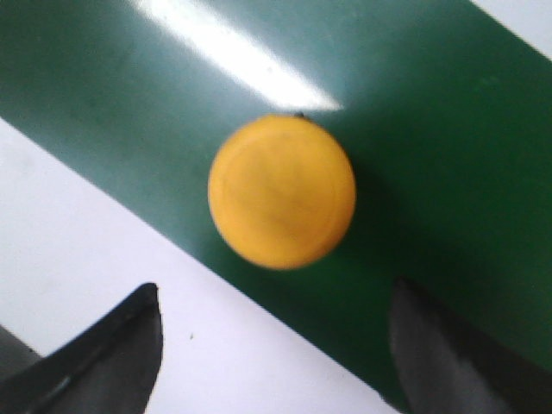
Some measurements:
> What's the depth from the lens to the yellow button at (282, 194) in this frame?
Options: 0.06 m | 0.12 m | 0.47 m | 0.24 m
0.12 m
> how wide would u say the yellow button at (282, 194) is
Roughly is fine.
0.04 m
